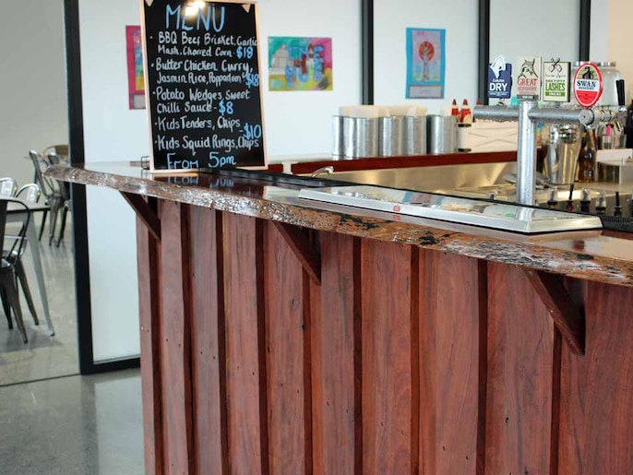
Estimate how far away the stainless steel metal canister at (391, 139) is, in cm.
464.1
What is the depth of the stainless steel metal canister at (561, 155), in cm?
480.5
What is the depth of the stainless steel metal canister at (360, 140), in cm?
458.6
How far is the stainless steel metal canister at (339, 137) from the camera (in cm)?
466.4
